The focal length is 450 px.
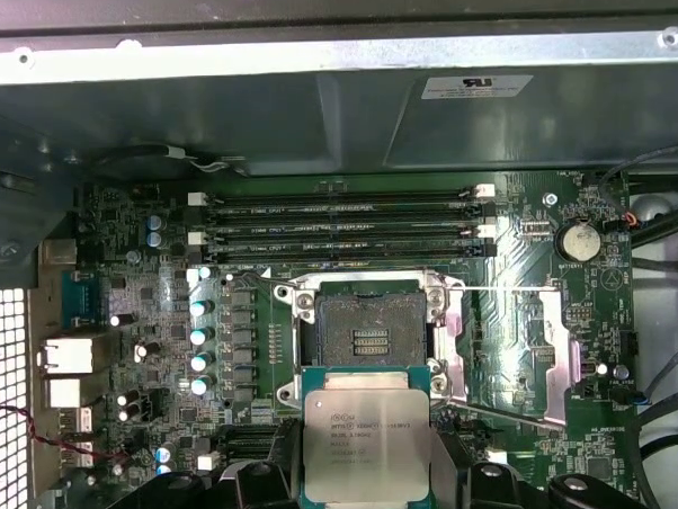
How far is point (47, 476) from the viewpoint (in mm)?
216

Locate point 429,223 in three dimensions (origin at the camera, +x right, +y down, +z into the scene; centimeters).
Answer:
(4.9, -1.7, 24.1)

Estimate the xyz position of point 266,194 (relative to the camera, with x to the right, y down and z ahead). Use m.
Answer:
(-0.040, -0.033, 0.245)

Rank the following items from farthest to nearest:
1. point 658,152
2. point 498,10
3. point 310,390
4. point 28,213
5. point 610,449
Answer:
point 610,449
point 658,152
point 28,213
point 310,390
point 498,10

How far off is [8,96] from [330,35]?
0.099 metres

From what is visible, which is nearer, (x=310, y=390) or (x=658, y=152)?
(x=310, y=390)

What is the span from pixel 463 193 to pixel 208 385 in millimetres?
172

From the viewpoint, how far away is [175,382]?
0.244 metres

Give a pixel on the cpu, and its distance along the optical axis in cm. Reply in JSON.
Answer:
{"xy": [366, 440], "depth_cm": 15.0}

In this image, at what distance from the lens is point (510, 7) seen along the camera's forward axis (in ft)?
0.304

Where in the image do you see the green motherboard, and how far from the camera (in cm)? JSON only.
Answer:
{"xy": [151, 312], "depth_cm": 24.5}

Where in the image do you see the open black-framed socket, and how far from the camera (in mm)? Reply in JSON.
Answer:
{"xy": [366, 330], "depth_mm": 240}

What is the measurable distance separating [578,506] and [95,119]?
0.181m

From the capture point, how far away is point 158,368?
0.802 feet

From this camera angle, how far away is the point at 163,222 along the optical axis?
24.4cm

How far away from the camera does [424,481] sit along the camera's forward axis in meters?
0.150

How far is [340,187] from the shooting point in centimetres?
24.4

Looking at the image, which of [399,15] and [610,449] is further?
[610,449]

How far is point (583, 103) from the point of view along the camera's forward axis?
15.0 cm

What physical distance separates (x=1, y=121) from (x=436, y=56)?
14.6 cm
